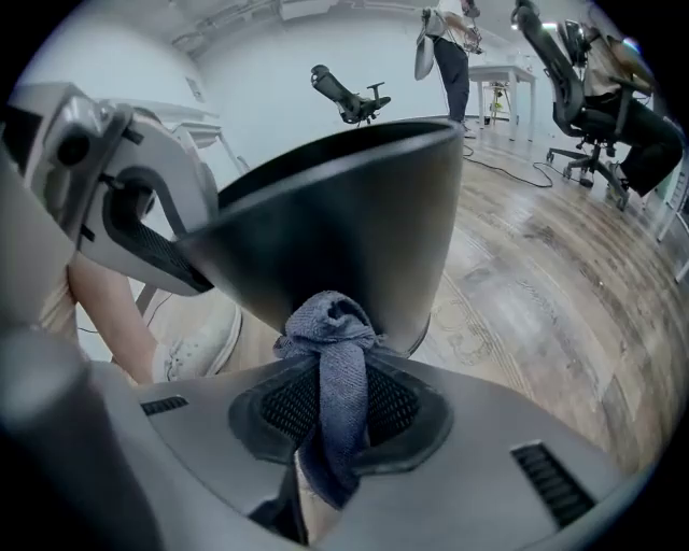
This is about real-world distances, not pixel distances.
What distance separates point <339, 329> from point <367, 396>?
41 mm
Distance between point <199, 196> and point <409, 370> please
147 mm
Could you work out the distance between point <245, 334> and point <389, 375>?
364 mm
Report the depth value at point <389, 375>.
70 mm
What is the distance between the camera and point <343, 367>?
79 mm
please estimate depth for point <245, 334>
328 mm
